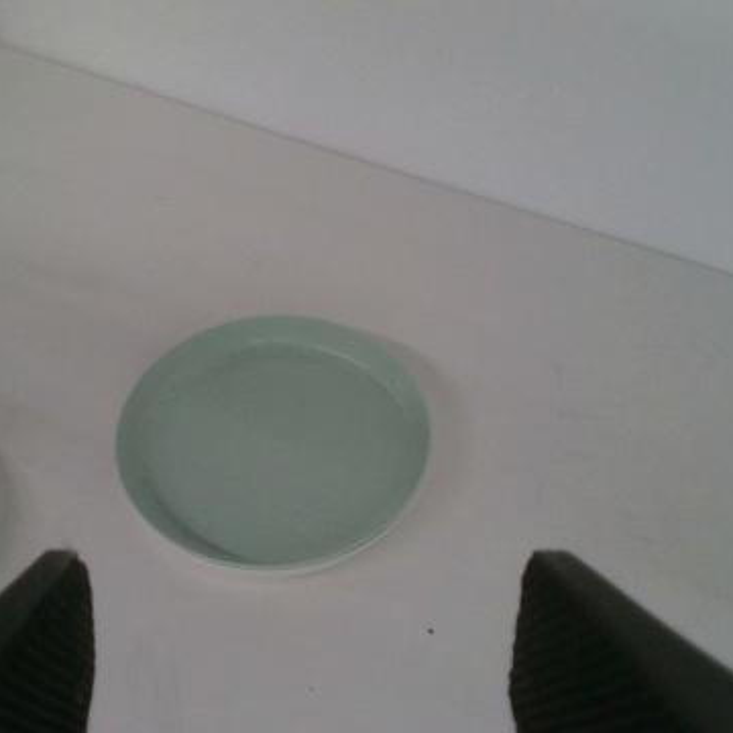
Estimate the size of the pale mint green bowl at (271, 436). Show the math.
Actual size ≈ 18.3 cm
Edge pixels: (121, 426), (427, 460)
Size in pixels = √((427 − 121)² + (460 − 426)²) = 308 px
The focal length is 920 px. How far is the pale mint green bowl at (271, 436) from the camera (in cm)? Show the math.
Distance = focal length × actual size ÷ size in pixels = 920 × 18.3 ÷ 308 = 54.7 cm
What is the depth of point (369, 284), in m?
0.638
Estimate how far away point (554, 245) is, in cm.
65.0
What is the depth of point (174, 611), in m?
0.485
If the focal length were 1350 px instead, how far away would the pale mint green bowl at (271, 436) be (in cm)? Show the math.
Distance = focal length × actual size ÷ size in pixels = 1350 × 18.3 ÷ 308 = 80.2 cm
